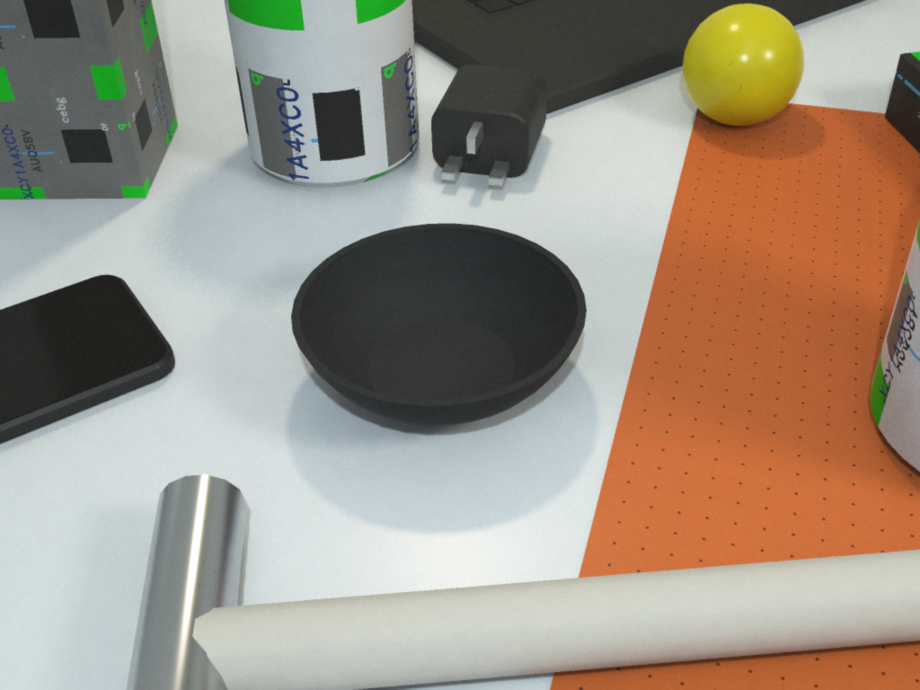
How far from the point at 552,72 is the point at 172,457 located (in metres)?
0.298

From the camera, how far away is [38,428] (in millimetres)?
385

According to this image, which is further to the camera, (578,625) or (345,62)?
(345,62)

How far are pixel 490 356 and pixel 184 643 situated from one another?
16.3 centimetres

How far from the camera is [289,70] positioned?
464mm

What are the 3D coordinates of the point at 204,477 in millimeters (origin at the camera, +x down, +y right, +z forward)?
(40, -77, 331)

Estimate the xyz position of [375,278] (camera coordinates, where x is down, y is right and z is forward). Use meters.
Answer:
(-0.026, -0.032, 0.419)

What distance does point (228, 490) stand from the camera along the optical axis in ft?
1.089

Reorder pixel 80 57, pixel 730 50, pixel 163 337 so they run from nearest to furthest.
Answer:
pixel 163 337, pixel 80 57, pixel 730 50

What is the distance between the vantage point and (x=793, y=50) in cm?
50.5

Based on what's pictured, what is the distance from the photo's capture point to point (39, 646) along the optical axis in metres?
0.318

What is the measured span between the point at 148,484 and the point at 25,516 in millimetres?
40

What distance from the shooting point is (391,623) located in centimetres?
29.0

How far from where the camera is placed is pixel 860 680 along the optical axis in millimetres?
302

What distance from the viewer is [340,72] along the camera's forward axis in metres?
0.465

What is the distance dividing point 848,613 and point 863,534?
0.176 ft

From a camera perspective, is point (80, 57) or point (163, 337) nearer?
point (163, 337)
